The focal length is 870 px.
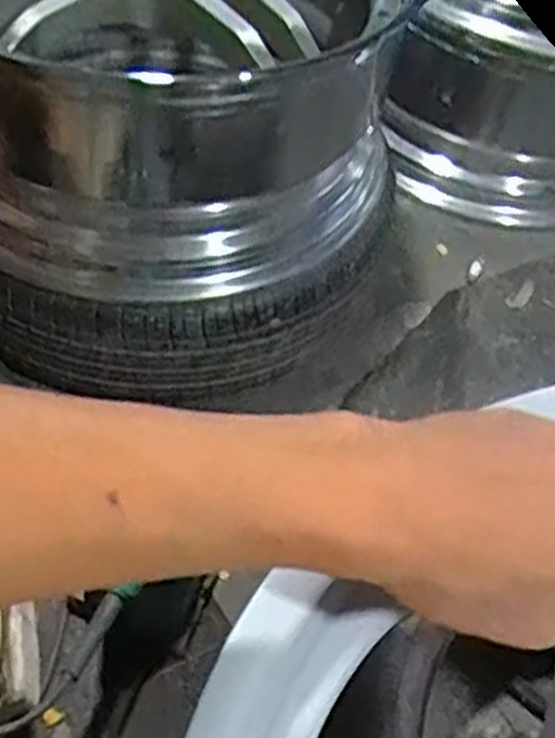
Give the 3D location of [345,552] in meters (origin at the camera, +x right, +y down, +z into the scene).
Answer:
(0.021, 0.057, 0.268)

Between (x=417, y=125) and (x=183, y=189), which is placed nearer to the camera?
(x=183, y=189)

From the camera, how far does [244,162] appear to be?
2.489 feet

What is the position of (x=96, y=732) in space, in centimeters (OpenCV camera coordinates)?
(-14.5, 29.0, 67.2)

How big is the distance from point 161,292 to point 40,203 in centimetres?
14.0

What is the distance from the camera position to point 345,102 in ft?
2.574

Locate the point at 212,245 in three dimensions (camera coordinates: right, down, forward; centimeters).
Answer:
(-6.5, -12.2, 85.9)

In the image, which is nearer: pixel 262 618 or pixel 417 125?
pixel 262 618

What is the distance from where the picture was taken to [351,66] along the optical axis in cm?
74.4

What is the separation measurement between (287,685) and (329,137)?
57.5 cm

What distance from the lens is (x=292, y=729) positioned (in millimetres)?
365

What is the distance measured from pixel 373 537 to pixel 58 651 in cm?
53.3

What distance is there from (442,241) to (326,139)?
343 millimetres

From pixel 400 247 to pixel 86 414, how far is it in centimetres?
86.6

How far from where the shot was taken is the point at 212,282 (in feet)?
2.642

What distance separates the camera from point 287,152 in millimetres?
790

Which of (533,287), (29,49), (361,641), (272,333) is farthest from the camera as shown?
(533,287)

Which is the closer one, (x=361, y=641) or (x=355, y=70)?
(x=361, y=641)

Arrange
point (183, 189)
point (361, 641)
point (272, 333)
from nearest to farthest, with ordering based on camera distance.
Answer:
1. point (361, 641)
2. point (183, 189)
3. point (272, 333)

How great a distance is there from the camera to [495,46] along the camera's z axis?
1094 mm

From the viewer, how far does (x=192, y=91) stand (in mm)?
724

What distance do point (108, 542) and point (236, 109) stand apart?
0.533m

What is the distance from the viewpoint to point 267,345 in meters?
0.848
